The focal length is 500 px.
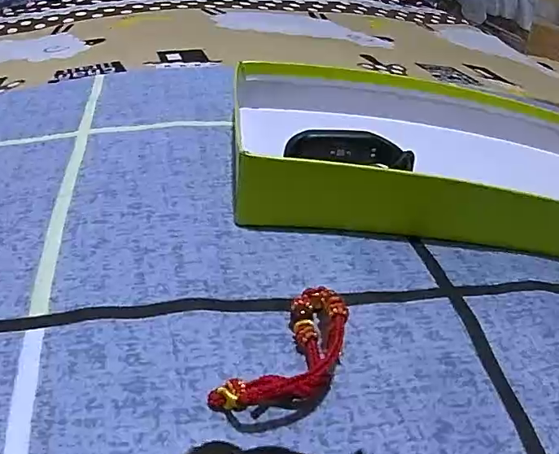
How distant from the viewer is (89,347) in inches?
5.93

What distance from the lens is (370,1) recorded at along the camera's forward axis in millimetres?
1335

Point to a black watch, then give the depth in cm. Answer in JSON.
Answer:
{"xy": [347, 148], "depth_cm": 26.1}

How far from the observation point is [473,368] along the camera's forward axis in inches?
6.35

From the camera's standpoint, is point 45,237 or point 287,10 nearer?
point 45,237

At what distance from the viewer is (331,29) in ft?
3.188

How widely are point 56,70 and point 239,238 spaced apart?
570 millimetres

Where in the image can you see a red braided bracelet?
(297,387)

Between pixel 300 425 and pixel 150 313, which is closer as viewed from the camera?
pixel 300 425

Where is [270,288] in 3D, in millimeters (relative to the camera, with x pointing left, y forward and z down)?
(3, 184, 23)

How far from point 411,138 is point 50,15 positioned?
1.012m

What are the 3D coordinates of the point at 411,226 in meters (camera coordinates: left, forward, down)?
(-0.058, 0.220, -0.002)

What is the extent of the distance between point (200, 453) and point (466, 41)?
1244 mm

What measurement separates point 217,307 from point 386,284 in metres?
0.067

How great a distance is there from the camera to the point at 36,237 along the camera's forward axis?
0.200 meters

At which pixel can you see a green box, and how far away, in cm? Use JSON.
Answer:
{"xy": [429, 201], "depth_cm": 21.2}

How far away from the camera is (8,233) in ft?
0.659

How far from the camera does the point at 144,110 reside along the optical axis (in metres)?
0.326

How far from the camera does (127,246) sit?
0.198 meters

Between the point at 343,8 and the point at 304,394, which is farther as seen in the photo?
the point at 343,8
